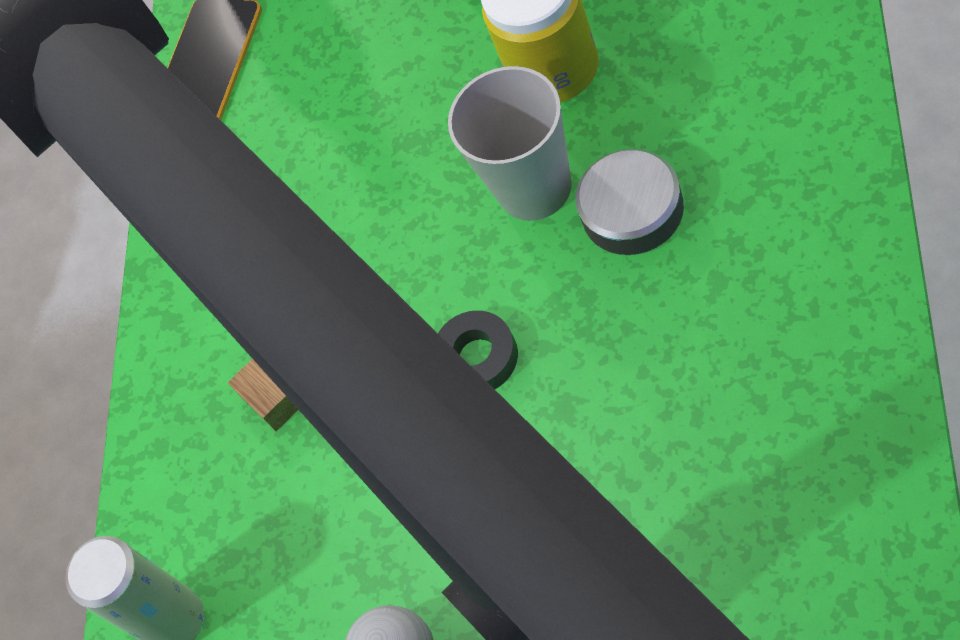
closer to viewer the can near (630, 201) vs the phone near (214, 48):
The can.
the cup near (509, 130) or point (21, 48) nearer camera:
Point (21, 48).
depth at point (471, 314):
4.1 feet.
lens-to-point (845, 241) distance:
4.0 feet.
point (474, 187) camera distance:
4.4 feet.
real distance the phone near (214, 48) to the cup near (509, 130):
1.1 feet.
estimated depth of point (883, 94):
4.2 feet.
